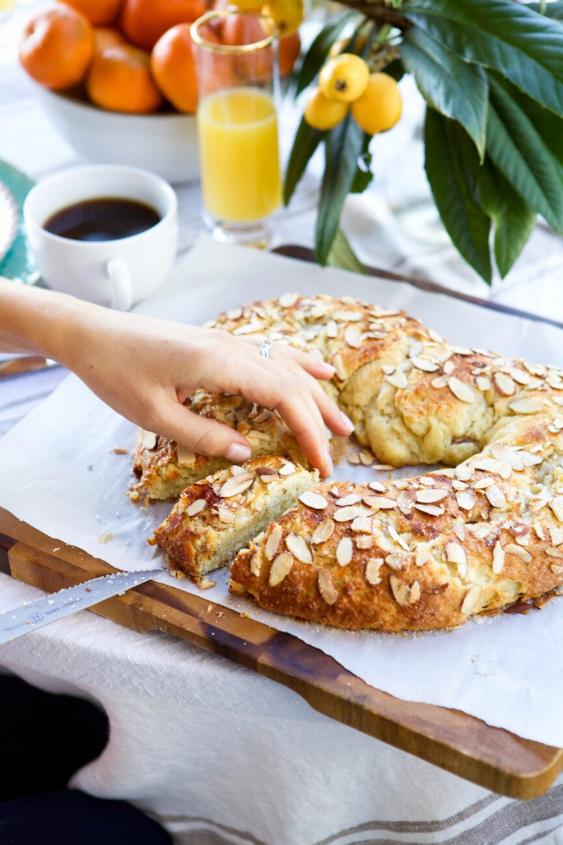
Query: I'd like the distance from the camera to the orange at pixel (176, 68). Report lengths in metres. A rough figure will do.
Result: 0.81
Query: Quick one: depth of the white fruit bowl (metres)? A rough figure will do.
Result: 0.86
Query: What is the distance between the camera and the surface at (368, 505) (metres)? A rough figure will do.
Result: 0.63
